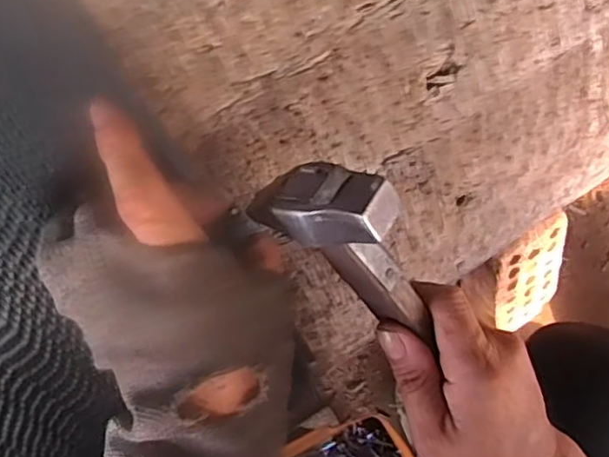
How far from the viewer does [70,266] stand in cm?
28.7

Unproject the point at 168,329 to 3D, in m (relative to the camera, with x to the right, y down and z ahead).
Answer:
(-0.057, 0.043, 0.274)

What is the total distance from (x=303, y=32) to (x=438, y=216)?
15.6 centimetres

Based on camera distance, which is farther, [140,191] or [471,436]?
[471,436]

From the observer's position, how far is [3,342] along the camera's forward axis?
34.2 centimetres

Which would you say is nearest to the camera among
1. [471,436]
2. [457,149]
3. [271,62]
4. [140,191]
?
[140,191]

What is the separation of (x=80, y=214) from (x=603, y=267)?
0.85 m

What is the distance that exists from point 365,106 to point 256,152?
6.8 cm

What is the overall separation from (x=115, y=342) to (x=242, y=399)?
0.06 m

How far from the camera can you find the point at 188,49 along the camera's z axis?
33.6cm

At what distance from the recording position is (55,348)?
0.35 m

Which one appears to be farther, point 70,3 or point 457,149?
point 457,149

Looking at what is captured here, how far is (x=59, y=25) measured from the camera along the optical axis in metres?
0.33

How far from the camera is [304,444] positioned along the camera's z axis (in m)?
0.52

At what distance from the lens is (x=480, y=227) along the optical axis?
0.47 m

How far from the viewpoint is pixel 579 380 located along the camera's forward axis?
0.49 meters

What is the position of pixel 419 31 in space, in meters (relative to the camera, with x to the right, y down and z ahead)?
(0.065, -0.110, 0.367)

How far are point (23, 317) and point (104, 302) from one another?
8.7 centimetres

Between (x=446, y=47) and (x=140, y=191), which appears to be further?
(x=446, y=47)

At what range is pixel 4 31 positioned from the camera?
0.32 metres

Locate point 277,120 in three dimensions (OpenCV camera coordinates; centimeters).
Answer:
(-1.4, -5.8, 35.6)

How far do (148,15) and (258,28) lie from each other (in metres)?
0.05

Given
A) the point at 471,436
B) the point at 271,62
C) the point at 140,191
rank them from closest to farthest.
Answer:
the point at 140,191 → the point at 471,436 → the point at 271,62
